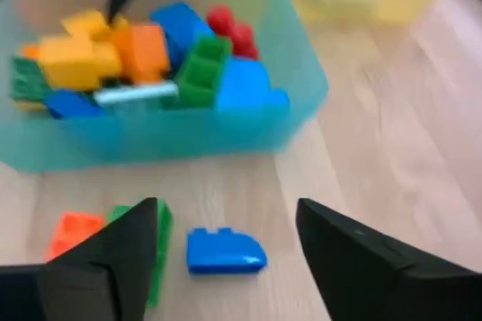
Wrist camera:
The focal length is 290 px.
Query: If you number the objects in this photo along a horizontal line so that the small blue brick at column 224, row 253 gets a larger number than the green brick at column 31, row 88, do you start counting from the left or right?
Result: left
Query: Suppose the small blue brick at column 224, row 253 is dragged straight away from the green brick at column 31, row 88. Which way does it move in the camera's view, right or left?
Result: right
